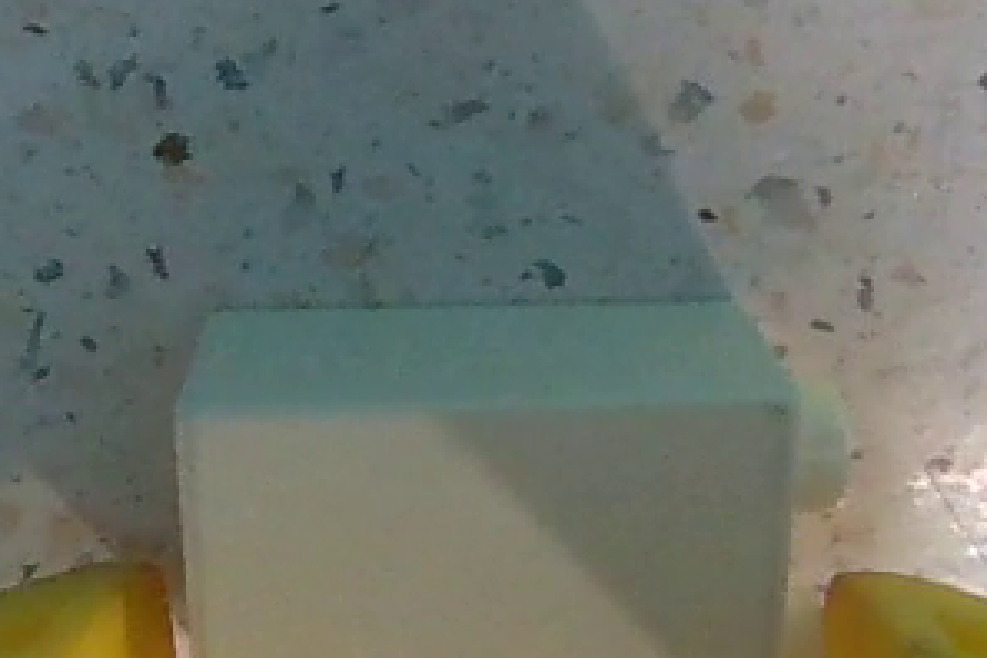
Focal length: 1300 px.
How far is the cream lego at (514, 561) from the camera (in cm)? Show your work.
Real span ≈ 3.7 cm
Edges: (188, 573), (789, 551)
Span in pixels = sqrt((789 - 188)^2 + (573 - 551)^2) = 601 px
Depth = focal length * real span / span in pixels = 1300 * 3.7 / 601 = 8.0 cm
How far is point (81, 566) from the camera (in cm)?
8.7
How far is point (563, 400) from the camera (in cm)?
7.9
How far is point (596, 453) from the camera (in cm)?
7.9
